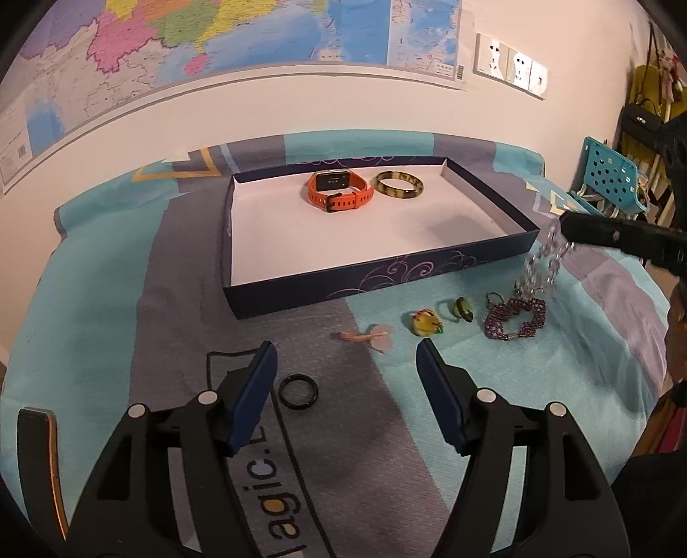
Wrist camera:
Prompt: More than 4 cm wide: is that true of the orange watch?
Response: yes

